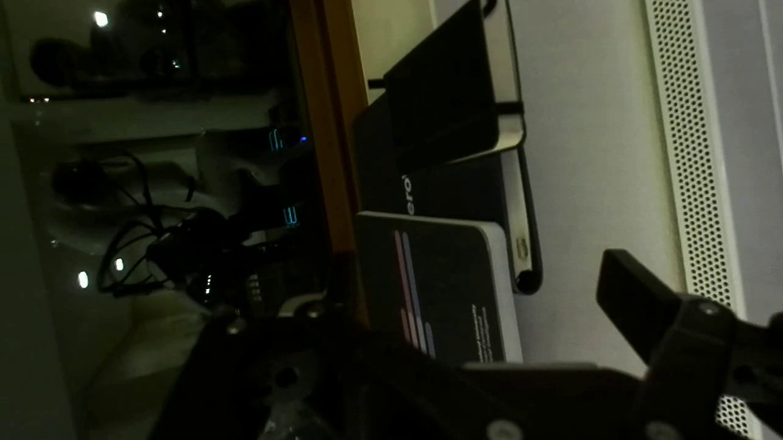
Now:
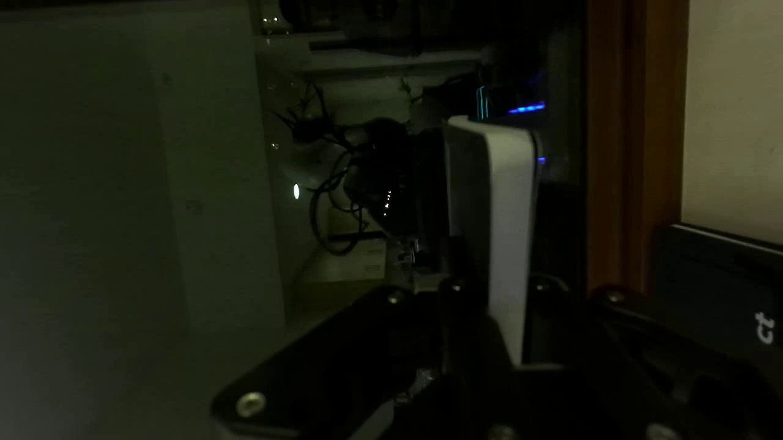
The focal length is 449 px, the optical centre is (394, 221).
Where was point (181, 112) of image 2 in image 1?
out of view
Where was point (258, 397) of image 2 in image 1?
on the gripper
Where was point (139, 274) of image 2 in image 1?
out of view
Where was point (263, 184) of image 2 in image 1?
[35, 272]
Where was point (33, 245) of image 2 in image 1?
out of view
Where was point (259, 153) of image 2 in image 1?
[26, 235]
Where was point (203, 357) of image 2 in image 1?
out of view
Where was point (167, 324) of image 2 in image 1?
out of view
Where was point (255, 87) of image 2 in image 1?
[15, 160]
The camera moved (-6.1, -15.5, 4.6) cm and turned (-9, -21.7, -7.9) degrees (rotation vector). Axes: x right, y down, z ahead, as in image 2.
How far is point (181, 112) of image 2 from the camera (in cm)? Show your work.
In image 1: out of view, so can't triangulate
Depth ≈ 398.4 cm
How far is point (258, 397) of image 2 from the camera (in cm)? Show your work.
In image 1: it moves with the camera, so can't triangulate
Depth ≈ 8.6 cm
